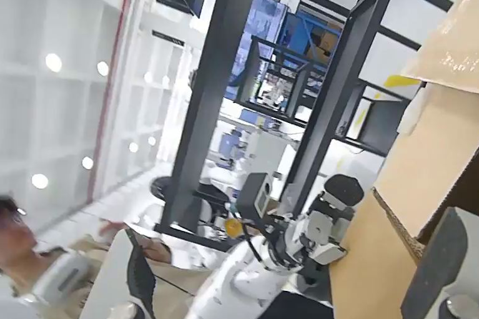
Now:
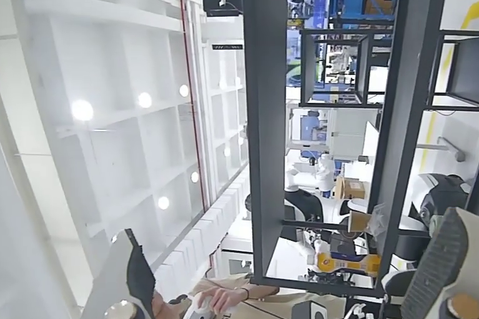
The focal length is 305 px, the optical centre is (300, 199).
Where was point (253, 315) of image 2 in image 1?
hidden
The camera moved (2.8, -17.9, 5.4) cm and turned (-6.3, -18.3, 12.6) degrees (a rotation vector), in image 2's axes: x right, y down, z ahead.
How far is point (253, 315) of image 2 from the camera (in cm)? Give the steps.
Match in image 1: hidden, so can't triangulate
Depth by eye ≈ 99.9 cm
